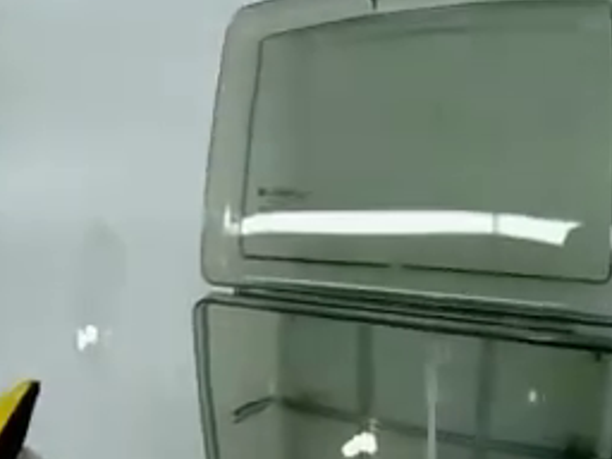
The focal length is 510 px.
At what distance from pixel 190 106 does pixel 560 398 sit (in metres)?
0.227

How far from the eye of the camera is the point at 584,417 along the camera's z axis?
15.3cm

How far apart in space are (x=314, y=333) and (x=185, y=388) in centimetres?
10.2

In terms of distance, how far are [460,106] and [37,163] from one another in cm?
35.3

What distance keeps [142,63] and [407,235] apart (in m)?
0.215

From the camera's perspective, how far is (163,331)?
0.282 m

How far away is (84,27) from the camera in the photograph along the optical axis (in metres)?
0.339

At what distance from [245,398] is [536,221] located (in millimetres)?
146

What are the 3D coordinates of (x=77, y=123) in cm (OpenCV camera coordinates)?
(-16.8, -7.9, 33.7)

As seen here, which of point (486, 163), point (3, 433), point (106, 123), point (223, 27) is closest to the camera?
point (486, 163)

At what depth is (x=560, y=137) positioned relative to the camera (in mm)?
138

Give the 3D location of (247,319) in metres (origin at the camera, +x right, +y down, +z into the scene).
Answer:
(-0.026, 0.037, 0.214)

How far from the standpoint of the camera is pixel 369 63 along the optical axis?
177 millimetres

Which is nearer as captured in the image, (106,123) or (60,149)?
(106,123)

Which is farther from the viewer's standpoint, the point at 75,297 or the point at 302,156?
the point at 75,297

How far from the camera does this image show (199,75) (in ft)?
0.857

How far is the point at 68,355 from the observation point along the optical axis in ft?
1.173

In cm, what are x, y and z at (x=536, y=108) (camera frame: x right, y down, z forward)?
(6.9, -4.0, 14.3)

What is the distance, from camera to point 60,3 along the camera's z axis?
37.0 cm

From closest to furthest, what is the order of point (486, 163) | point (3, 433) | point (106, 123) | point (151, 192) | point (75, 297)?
point (486, 163), point (3, 433), point (151, 192), point (106, 123), point (75, 297)

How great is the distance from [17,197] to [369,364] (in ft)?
1.191

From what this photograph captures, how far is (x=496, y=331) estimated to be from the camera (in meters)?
0.131

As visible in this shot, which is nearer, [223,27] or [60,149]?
[223,27]
